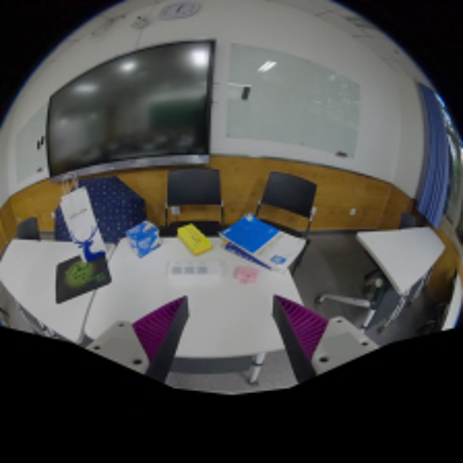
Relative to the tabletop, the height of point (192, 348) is 0.0 inches.
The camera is 18.7 inches above the tabletop.
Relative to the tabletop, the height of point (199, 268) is 1.1 inches.
